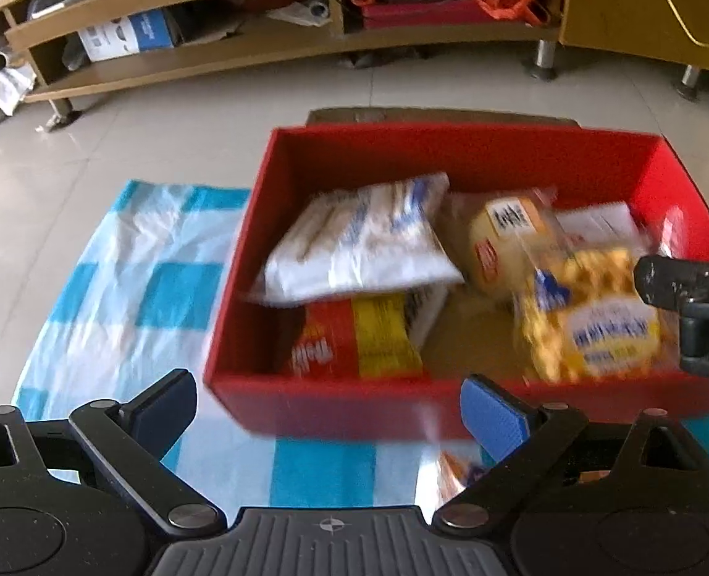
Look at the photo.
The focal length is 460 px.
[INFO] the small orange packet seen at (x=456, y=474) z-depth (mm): 207
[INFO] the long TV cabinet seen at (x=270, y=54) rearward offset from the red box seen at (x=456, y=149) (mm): 461
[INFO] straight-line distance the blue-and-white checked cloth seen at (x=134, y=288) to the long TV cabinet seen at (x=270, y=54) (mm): 619
